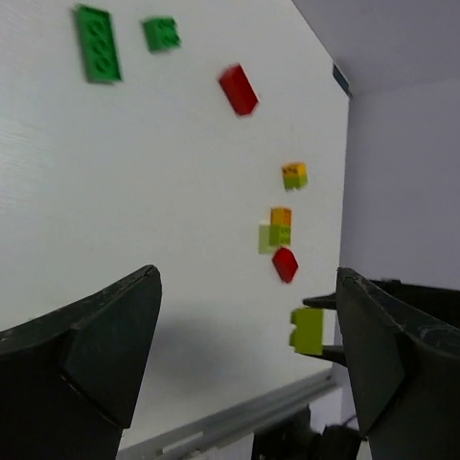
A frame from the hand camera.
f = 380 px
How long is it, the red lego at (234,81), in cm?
It comes to about 6.8 cm.
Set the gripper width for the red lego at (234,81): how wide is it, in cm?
I'd put it at 3.7 cm.
